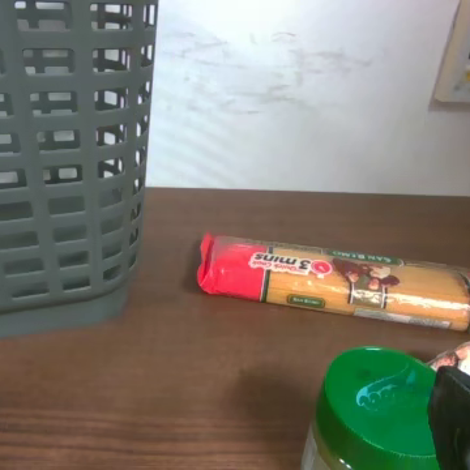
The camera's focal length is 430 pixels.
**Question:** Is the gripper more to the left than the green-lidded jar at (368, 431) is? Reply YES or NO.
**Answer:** YES.

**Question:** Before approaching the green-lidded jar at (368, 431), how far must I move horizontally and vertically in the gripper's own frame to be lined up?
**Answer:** Right by 6.9 centimeters / down by 8.6 centimeters.

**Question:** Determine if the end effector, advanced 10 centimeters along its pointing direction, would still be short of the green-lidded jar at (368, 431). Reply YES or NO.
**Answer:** NO.

